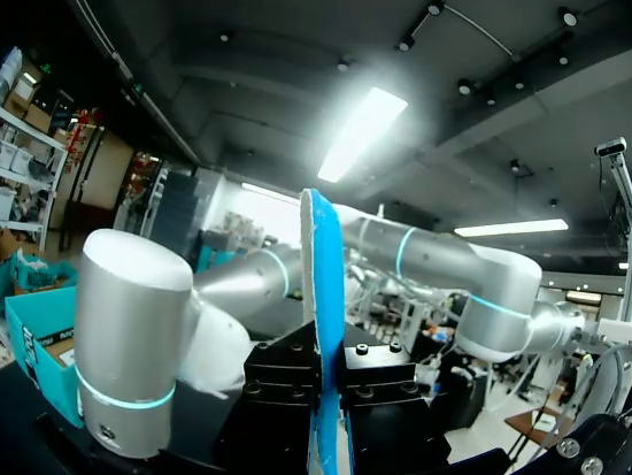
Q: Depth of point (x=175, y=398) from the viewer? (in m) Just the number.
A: 0.45
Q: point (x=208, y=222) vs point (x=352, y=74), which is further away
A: point (x=208, y=222)
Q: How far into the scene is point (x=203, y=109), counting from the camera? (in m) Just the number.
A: 3.53
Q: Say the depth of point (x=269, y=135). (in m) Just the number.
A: 3.66
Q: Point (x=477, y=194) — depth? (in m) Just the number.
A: 2.98
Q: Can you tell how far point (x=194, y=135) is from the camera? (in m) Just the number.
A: 3.58
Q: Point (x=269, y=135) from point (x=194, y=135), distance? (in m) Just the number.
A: 1.36
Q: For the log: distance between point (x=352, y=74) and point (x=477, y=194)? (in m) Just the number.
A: 2.46
